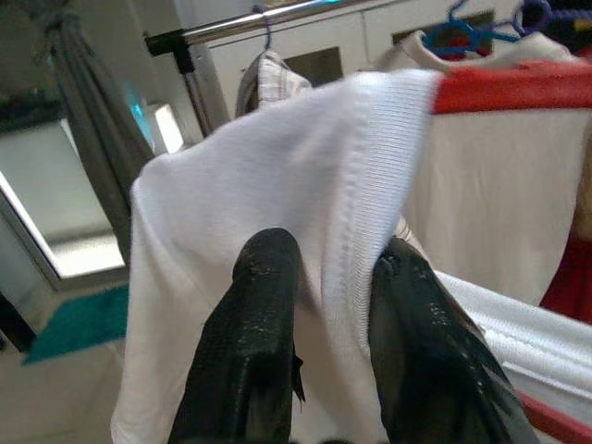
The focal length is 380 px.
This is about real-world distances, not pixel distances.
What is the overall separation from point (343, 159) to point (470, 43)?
0.54 m

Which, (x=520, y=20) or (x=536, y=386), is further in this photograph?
(x=520, y=20)

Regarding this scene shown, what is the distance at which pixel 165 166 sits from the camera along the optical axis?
0.409 feet

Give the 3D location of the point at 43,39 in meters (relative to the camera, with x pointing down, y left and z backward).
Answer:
(-0.518, 0.725, -1.062)

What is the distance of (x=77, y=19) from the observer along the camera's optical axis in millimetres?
1065

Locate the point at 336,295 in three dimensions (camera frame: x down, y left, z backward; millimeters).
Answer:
(16, -8, -84)

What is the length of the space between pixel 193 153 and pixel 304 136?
1.71 inches

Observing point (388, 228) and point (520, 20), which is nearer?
point (388, 228)

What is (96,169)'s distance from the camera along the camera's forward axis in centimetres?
125.0

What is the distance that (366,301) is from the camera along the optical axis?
0.08 m

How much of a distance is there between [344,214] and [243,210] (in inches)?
1.49

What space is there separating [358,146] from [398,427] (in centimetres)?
5.3

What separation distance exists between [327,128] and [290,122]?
12mm

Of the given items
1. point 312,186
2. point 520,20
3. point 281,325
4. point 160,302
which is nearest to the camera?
point 281,325

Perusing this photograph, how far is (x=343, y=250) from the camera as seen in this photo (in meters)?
0.08

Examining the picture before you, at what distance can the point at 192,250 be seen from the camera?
0.13 meters

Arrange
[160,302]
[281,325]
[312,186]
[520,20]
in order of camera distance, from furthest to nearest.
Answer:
[520,20] > [160,302] > [312,186] > [281,325]

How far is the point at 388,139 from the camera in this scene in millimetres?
75

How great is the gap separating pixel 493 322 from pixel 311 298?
0.05 meters

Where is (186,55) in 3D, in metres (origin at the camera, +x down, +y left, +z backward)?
(-0.238, 0.163, -0.536)

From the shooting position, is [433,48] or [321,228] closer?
[321,228]

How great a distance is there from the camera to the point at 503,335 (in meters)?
0.10

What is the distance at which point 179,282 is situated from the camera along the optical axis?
13.9 cm
